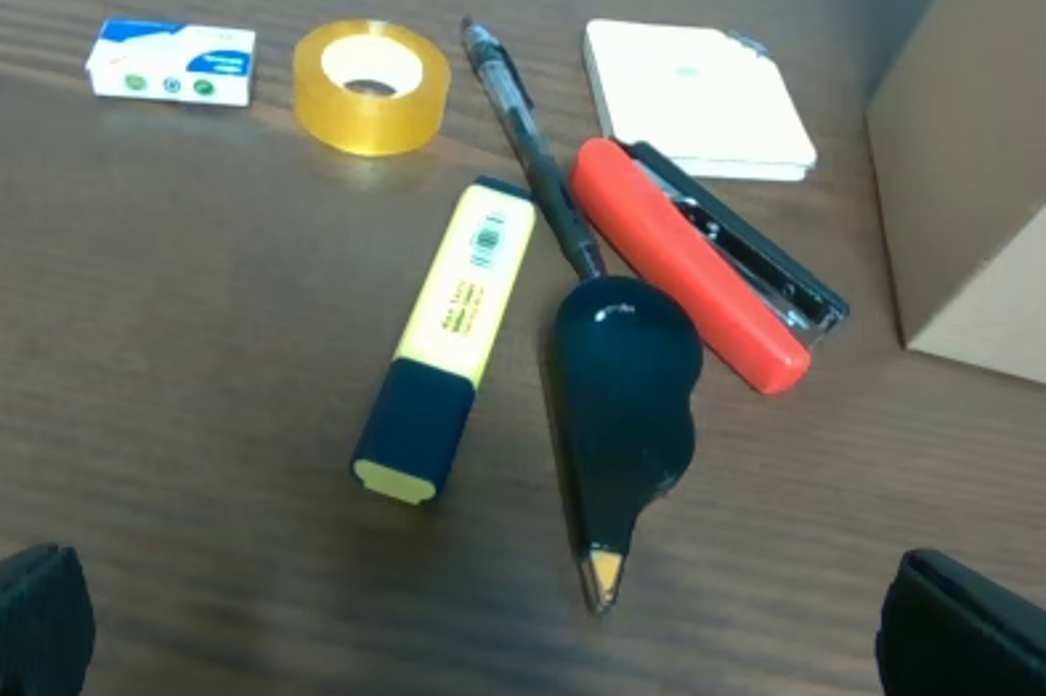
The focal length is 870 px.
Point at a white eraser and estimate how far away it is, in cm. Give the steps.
Pixel: (157, 59)
Edges: (92, 55), (251, 68)
Span in pixels = sqrt((251 - 92)**2 + (68 - 55)**2) = 160 px
True span ~ 5.3 cm
Distance from the camera = focal length * true span / span in pixels = 870 * 5.3 / 160 = 28.8 cm
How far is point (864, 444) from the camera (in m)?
0.263
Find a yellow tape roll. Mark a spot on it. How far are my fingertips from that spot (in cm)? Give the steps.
Where the fingertips would meet: pixel (470, 596), depth ~ 9.5 cm
Yellow tape roll: pixel (370, 67), depth ~ 31.1 cm
Ahead = object depth - fingertip depth = 31.1 - 9.5 = 21.6 cm
Right of the fingertips ~ -3.8 cm
Down from the fingertips ~ -11.4 cm
Straight-line distance = sqrt(ahead**2 + right**2 + down**2) = sqrt(21.6**2 + (-3.8)**2 + (-11.4)**2) = 24.7 cm
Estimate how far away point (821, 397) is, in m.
0.272
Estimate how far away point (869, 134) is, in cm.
36.4
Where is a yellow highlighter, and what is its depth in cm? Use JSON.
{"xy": [410, 436], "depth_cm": 21.9}
